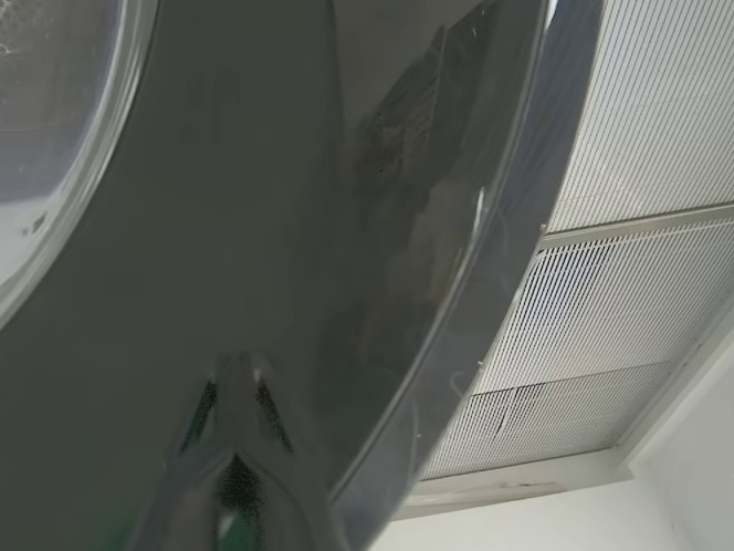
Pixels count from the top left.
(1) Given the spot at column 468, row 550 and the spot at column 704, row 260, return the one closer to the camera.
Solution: spot at column 704, row 260
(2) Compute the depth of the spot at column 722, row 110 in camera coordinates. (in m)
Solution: 1.93
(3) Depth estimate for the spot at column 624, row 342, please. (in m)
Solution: 2.74
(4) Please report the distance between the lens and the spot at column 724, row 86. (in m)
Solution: 1.88
